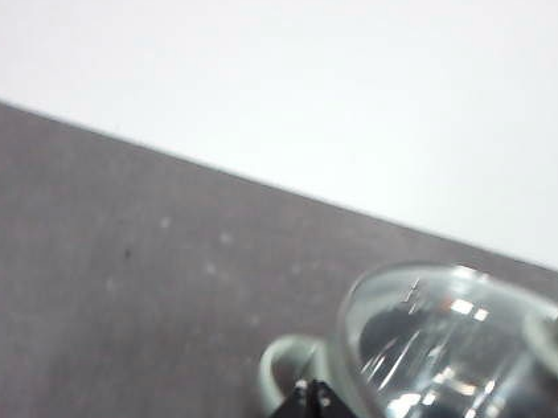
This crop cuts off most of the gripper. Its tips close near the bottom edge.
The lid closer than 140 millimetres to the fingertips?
no

